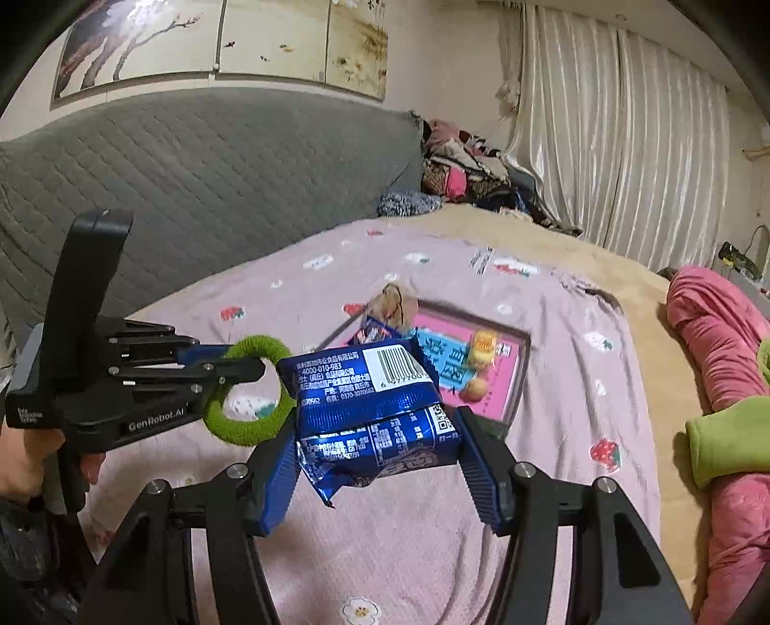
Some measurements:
What's the grasp width for the crinkled blue foil snack packet at pixel (370, 413)? [metres]
Answer: 0.054 m
As seen in the photo, which lies farther from the camera: the crinkled blue foil snack packet at pixel (370, 413) or the grey quilted headboard?
Answer: the grey quilted headboard
Estimate, in the real 3D scene, the distance from the crinkled blue foil snack packet at pixel (370, 413) to the grey quilted headboard at pixel (225, 176). [metres]
Answer: 0.879 m
